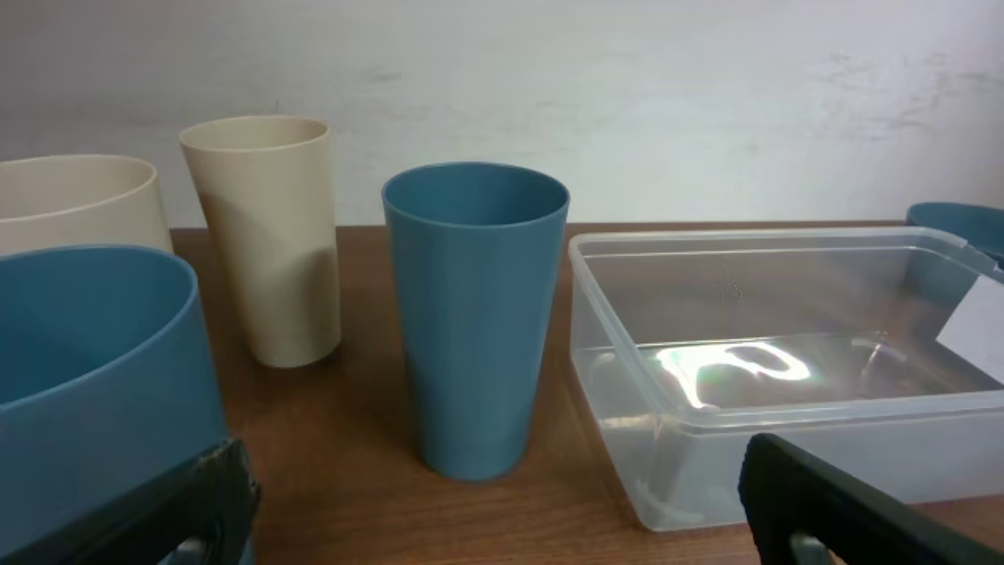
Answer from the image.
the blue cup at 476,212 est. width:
73 millimeters
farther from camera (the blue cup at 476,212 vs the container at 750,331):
the container
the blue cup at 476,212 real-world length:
179 millimeters
